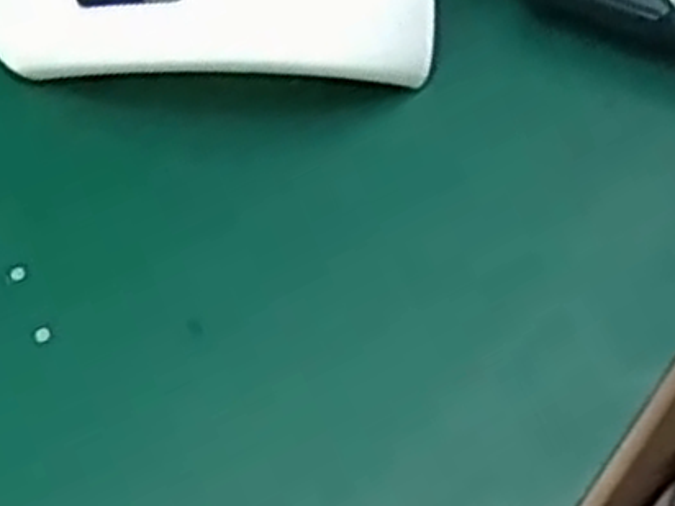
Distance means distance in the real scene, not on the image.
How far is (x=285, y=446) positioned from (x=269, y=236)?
7.2cm

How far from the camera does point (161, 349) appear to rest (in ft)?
1.23

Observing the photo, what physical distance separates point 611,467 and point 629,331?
48 millimetres

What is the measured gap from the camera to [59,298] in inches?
15.21

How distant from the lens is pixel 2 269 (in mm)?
393

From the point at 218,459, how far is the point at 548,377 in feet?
0.32

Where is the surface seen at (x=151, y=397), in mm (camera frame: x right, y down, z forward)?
(-54, 42, 367)

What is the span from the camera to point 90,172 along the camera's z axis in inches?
16.07

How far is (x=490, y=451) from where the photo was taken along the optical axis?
0.34m

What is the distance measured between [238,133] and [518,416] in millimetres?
134

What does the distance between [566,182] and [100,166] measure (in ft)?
0.49

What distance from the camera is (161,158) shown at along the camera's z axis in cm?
41.0

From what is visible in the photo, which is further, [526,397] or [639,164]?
[639,164]

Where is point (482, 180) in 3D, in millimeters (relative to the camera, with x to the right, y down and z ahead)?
(46, -23, 399)

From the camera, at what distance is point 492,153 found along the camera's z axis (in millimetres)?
405

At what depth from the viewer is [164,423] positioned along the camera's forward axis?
363 mm

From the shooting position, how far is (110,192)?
40.4cm

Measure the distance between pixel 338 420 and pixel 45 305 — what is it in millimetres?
98

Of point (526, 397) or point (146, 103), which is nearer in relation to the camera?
point (526, 397)

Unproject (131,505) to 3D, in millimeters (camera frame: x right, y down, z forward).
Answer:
(-56, 69, 349)

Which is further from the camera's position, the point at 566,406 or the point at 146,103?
the point at 146,103
